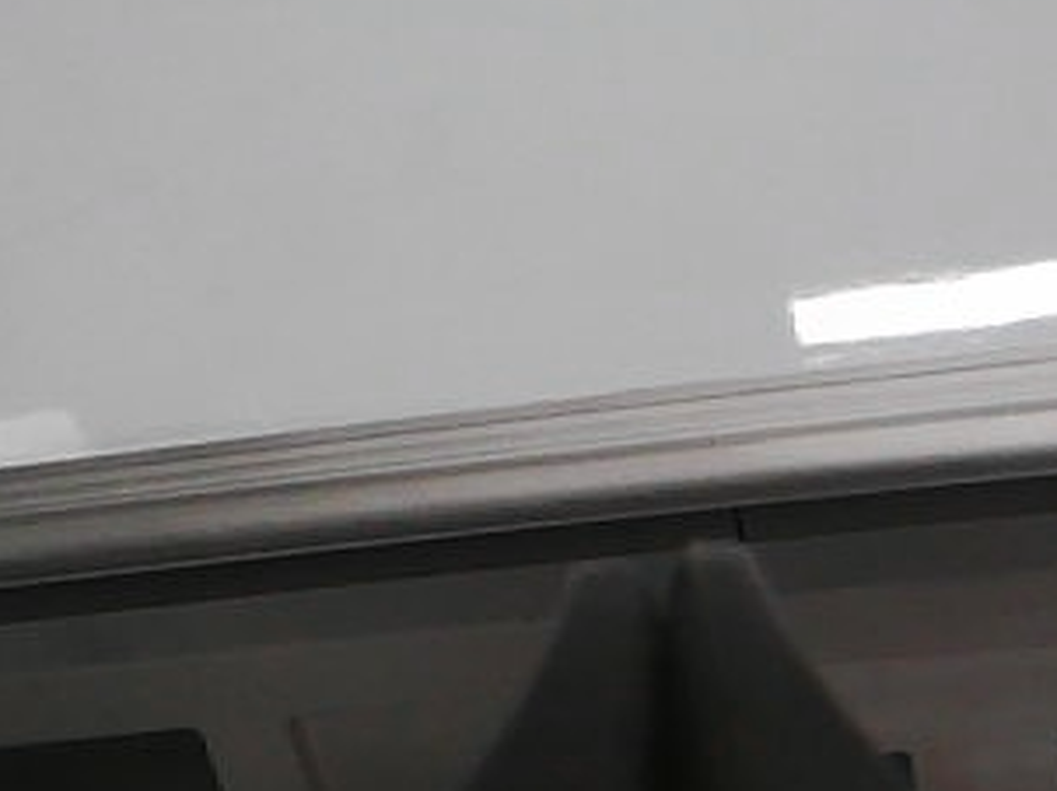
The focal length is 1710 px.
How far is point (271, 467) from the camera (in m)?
0.310
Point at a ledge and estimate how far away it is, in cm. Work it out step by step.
Pixel: (659, 446)
Edge pixels: (646, 392), (659, 504)
Size in the image = sqrt((659 - 646)^2 + (504 - 392)^2) = 113 px
True size ≈ 1.9 cm
Depth = focal length * true size / size in the image = 1710 * 1.9 / 113 = 28.8 cm
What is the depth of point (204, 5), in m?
0.321
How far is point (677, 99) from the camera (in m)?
0.303
